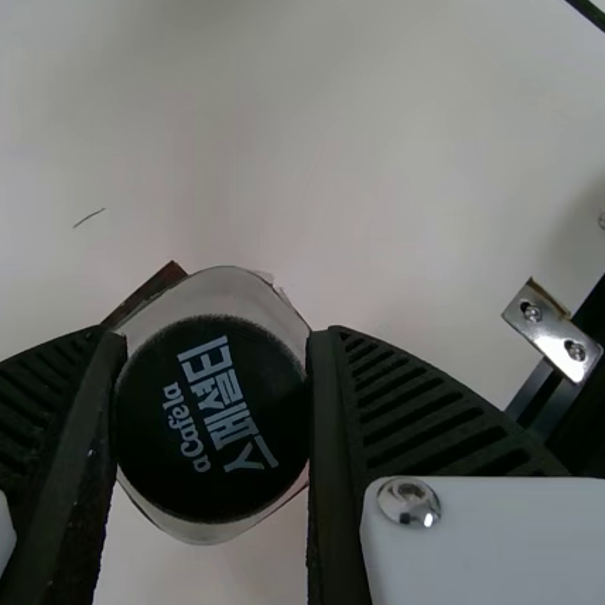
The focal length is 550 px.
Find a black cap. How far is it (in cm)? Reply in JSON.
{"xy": [209, 397], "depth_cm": 10.8}
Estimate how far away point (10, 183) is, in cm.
34.6
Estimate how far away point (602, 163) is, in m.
0.413
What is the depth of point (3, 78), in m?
0.362
